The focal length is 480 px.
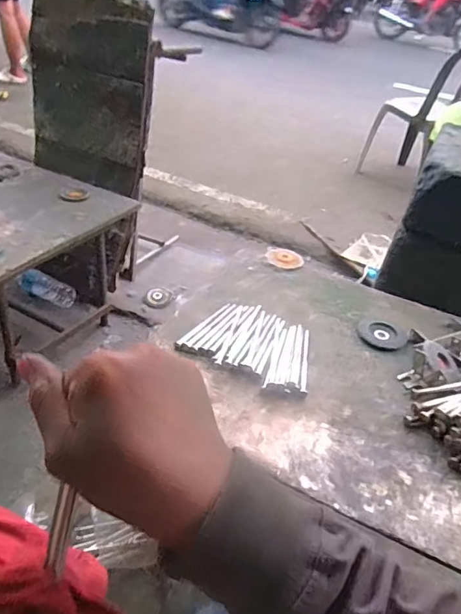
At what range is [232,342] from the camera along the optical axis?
2.922 ft

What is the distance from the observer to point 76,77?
145.7 cm

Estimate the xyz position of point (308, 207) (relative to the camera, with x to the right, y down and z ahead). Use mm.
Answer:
(420, -536, 2701)

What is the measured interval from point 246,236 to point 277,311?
4.742 feet

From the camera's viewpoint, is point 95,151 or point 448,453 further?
point 95,151

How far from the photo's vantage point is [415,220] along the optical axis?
44.23 inches

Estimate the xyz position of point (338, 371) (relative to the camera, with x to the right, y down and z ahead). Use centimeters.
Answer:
(19.6, 11.8, 89.6)

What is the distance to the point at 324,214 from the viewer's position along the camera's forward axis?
2548 millimetres

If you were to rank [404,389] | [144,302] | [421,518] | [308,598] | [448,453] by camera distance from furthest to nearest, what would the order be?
[144,302] → [404,389] → [448,453] → [421,518] → [308,598]

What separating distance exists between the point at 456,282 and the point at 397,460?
0.56 metres

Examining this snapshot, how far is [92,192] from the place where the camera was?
1.46 meters

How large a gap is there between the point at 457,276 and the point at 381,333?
298mm

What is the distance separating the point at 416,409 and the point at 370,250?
158.8 centimetres

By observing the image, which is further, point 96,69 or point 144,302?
point 144,302

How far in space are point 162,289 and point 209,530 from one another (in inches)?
58.74

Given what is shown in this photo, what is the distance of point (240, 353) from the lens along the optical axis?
2.856ft

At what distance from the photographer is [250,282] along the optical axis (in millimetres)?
1101

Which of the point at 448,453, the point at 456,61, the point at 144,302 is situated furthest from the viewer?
the point at 456,61

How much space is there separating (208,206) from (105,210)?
1.23 meters

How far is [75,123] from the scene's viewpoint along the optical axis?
151.5 cm

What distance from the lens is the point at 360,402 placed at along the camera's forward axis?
33.24 inches

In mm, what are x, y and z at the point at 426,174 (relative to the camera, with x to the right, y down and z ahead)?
(417, -280, 1080)

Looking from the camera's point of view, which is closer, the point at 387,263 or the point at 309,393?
the point at 309,393
